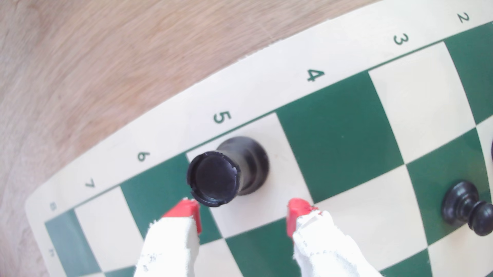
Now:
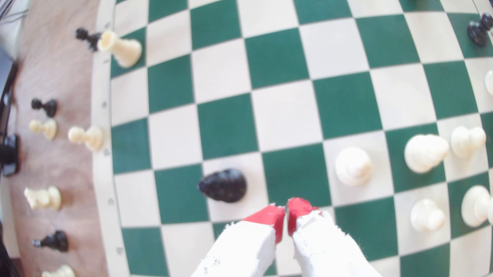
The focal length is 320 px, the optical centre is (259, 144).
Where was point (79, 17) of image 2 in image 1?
[28, 264]
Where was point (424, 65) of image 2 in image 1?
out of view
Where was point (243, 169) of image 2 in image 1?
out of view
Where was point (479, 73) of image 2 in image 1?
out of view
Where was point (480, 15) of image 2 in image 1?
out of view
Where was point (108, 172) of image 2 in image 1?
out of view
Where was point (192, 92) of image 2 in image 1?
out of view
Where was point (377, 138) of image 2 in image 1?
out of view
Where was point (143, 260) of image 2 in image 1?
out of view
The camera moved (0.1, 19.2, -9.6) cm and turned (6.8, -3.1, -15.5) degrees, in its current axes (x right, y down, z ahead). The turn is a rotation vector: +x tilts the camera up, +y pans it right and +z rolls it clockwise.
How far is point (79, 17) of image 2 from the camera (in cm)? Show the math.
Match in image 1: (28, 264)
Lens distortion: too large to triangulate
Depth by eye: about 24.9 cm
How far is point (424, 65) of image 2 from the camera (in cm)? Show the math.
Match in image 1: out of view, so can't triangulate
Depth by eye: about 17.1 cm
